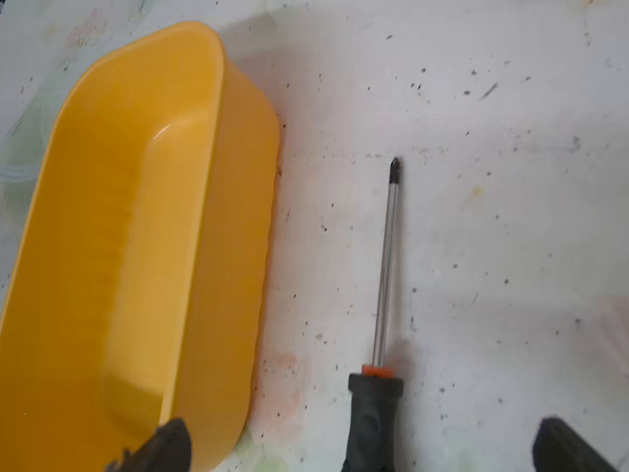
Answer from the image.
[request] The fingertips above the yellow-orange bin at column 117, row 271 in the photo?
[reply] No
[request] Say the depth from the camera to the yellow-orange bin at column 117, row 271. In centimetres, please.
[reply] 28.8 centimeters
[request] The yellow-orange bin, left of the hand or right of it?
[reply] Left
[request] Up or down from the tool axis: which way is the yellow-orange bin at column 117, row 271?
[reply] Down
